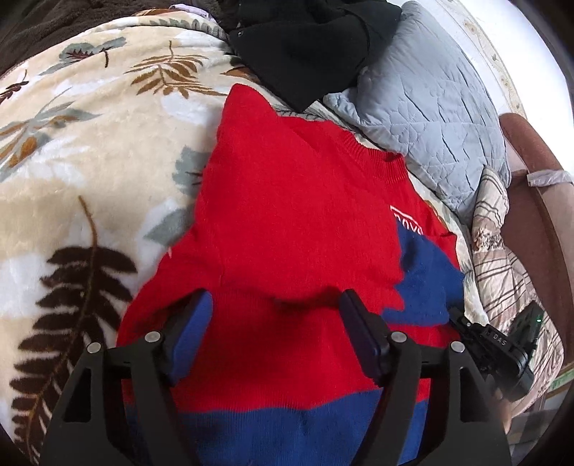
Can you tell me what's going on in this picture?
Black gripper fingers reach toward a rumpled red and navy garment lying on a leaf-patterned bed cover, with a grey quilted item and dark fabric behind it.
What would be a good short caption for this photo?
Gripper over crumpled clothing on a bed
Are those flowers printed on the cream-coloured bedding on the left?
No, the print shows leaves.
what is distance between the red sweater at pixel [287, 222] and the leaf-print blanket at pixel [90, 172]
About 14.3 centimeters
